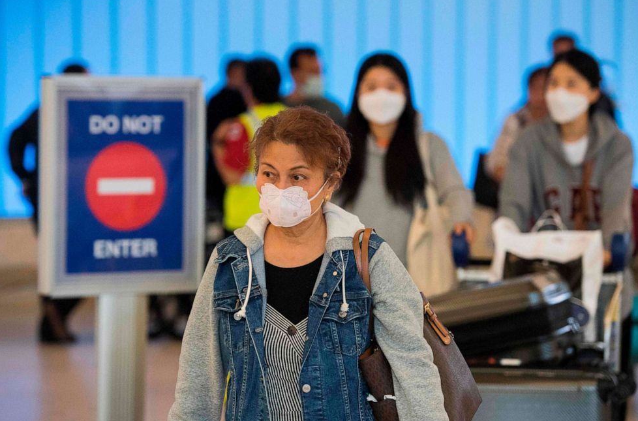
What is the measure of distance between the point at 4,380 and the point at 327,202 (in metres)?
6.65

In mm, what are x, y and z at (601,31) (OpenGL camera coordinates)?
(2568, 1629, -17575)

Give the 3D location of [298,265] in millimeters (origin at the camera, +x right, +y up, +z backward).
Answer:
(-45, -121, -4274)

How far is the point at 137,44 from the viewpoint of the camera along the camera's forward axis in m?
17.2

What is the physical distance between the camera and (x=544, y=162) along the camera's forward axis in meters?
8.83

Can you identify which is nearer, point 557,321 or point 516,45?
point 557,321

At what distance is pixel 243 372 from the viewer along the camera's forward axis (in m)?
4.18

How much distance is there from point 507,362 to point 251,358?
2.18 m

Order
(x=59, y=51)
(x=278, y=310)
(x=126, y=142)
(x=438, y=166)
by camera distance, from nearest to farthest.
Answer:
(x=278, y=310) → (x=126, y=142) → (x=438, y=166) → (x=59, y=51)

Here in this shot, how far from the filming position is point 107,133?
606cm

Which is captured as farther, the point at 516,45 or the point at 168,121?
the point at 516,45

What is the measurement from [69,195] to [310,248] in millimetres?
1846

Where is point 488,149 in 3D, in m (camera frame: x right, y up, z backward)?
(1.46, 0.52, -16.70)

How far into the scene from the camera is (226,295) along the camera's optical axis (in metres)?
4.22

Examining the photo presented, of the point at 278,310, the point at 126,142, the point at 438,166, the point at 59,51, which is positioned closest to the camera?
the point at 278,310

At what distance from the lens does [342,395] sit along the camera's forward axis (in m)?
4.12

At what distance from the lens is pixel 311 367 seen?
4.09 metres

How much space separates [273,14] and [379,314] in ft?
43.7

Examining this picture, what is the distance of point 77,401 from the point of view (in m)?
9.75

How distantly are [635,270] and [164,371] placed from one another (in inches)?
280

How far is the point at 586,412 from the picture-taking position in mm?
5906

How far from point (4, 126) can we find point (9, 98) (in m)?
0.25

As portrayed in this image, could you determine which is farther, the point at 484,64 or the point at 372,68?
the point at 484,64
